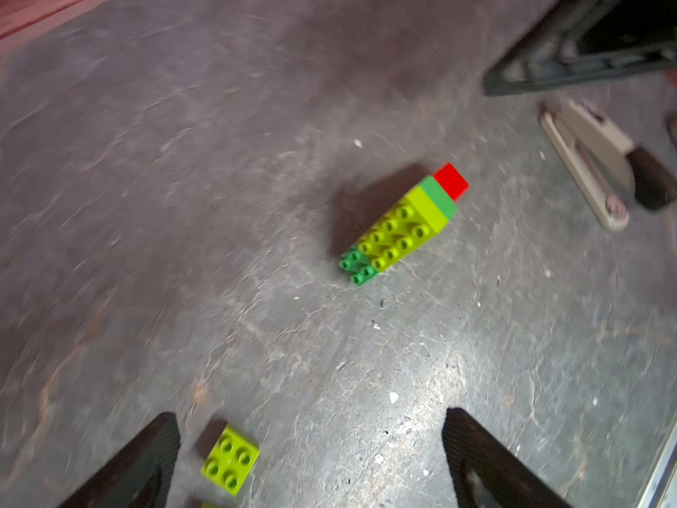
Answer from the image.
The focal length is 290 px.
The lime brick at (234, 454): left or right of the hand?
left
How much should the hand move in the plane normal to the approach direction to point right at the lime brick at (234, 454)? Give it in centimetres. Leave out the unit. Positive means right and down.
(-5.8, 13.4)
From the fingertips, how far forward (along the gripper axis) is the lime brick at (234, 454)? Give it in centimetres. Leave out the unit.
7.2
